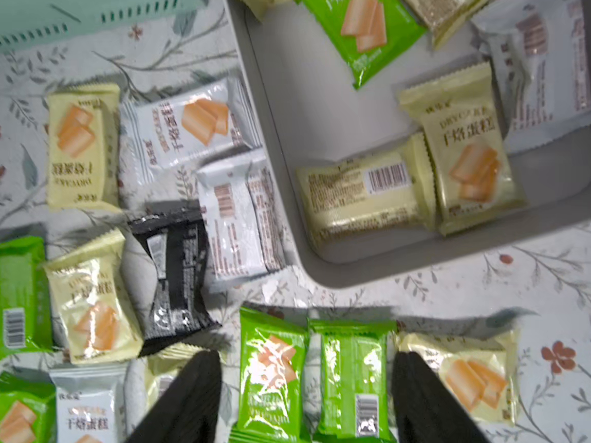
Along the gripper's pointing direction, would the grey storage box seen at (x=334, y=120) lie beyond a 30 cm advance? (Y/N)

N

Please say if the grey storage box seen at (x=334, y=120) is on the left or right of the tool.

Right for the grey storage box seen at (x=334, y=120).

